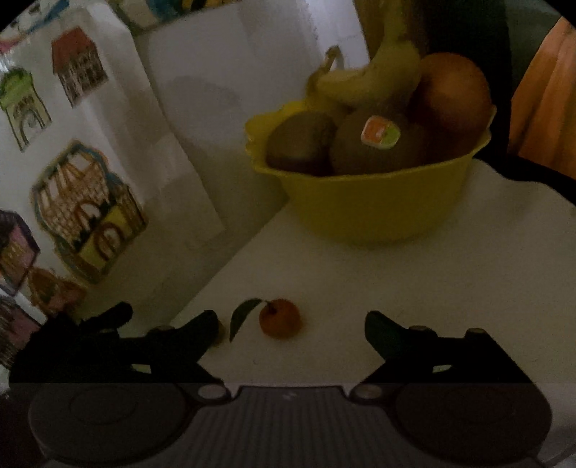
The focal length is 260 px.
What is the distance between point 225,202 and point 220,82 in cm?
11.8

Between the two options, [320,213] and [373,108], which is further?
[320,213]

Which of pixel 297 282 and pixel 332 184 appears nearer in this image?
pixel 332 184

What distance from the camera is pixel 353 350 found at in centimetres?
17.3

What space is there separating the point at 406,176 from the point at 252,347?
16.2 cm

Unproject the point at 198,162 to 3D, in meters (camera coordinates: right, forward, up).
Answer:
(-0.082, 0.220, 0.078)

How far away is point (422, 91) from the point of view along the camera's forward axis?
0.134 metres

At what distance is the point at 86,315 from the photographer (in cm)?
17.2

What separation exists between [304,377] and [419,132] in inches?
6.94

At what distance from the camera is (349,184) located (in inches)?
5.61

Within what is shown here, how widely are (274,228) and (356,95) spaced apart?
0.538 feet

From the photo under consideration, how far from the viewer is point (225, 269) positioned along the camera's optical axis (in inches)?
10.41

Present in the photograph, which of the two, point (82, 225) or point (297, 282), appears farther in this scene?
point (297, 282)

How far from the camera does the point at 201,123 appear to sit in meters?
0.209

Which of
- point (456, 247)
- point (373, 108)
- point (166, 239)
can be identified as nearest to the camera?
point (373, 108)

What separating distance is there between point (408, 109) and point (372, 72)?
0.113 feet

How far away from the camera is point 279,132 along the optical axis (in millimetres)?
188

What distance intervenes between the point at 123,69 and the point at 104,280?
0.560 feet

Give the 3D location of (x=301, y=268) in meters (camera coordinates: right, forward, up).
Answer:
(0.010, 0.236, -0.017)

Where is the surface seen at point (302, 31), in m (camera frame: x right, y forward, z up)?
(0.014, 0.240, 0.262)

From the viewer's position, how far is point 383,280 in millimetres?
202

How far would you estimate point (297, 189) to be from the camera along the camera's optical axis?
182 millimetres

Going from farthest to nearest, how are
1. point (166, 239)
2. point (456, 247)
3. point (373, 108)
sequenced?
point (166, 239), point (456, 247), point (373, 108)
